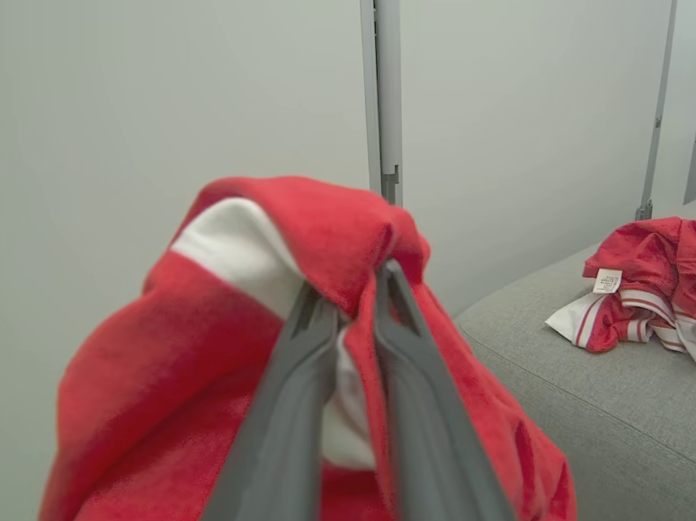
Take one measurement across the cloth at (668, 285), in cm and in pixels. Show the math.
True span: about 12.8 cm
Edges: (657, 339), (682, 219)
Span in the image = sqrt((682 - 657)^2 + (339 - 219)^2) = 123 px
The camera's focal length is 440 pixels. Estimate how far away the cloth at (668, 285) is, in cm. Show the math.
Depth = focal length * true span / span in the image = 440 * 12.8 / 123 = 45.8 cm
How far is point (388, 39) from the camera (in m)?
0.703
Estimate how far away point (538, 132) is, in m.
0.994
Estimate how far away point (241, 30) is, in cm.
55.9
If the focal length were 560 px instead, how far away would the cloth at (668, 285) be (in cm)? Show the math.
Depth = focal length * true span / span in the image = 560 * 12.8 / 123 = 58.3 cm
